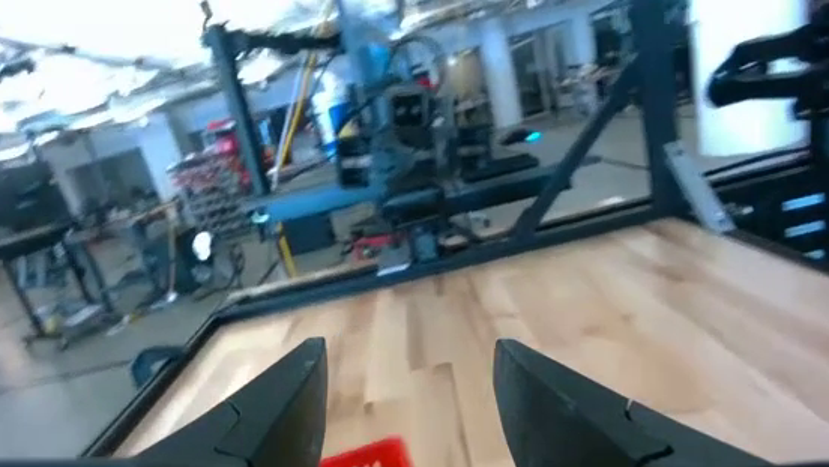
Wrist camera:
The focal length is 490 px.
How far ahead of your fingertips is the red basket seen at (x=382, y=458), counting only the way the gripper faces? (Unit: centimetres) I'd say 13.3 centimetres.
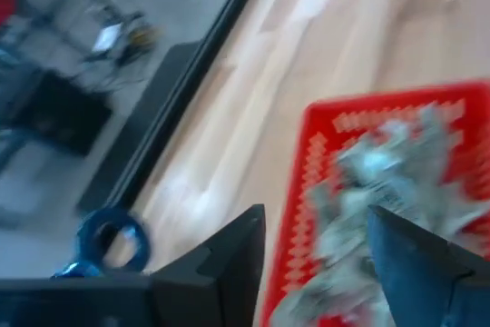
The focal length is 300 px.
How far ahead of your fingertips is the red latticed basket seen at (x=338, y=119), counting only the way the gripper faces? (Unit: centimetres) I'd say 10.4 centimetres.
